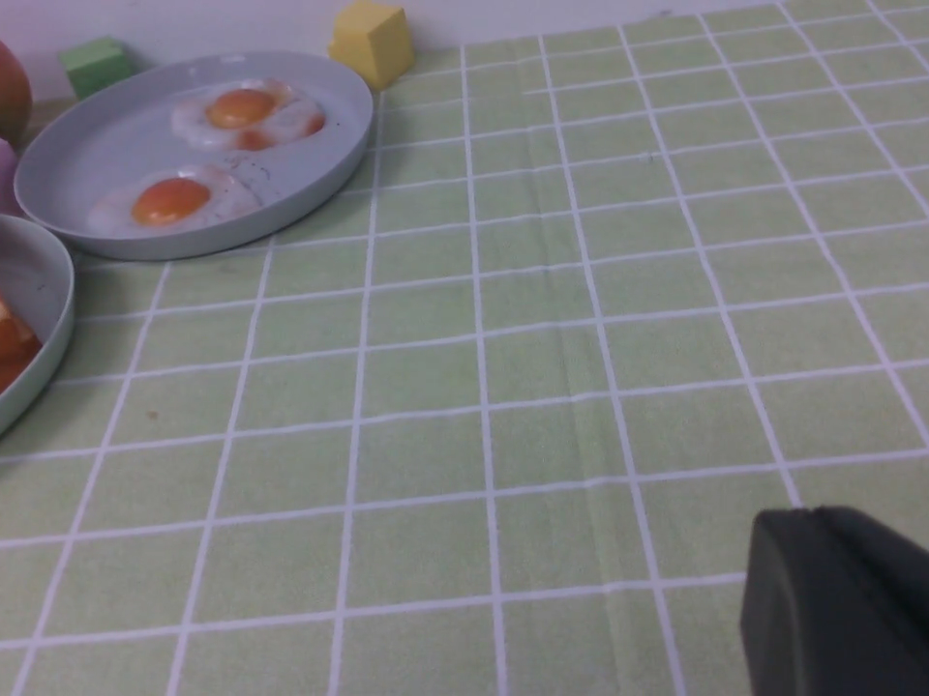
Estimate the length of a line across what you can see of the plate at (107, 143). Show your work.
True span ≈ 18.1 cm
Edges: (16, 197), (372, 119)
Apparent span = sqrt((372 - 16)^2 + (197 - 119)^2) = 364 px
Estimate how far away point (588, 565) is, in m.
0.266
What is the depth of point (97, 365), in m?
0.367
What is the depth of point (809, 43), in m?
0.481
